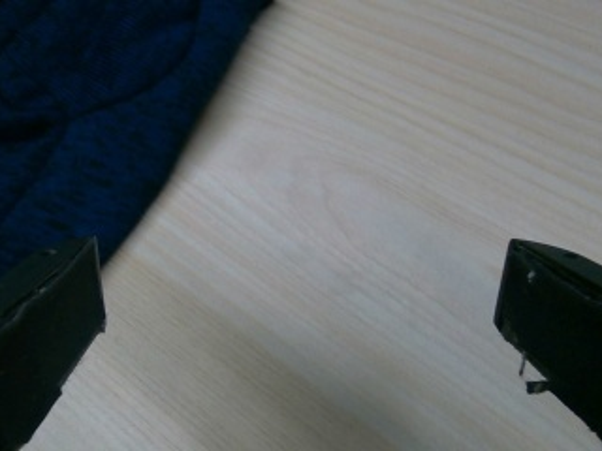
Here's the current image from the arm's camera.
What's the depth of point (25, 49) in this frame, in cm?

roughly 17.7cm

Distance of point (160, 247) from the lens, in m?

roughly 0.154m

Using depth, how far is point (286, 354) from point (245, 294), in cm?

roughly 2.6cm

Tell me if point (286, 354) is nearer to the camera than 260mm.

yep

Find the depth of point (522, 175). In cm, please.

roughly 17.0cm

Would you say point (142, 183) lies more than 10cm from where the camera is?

yep

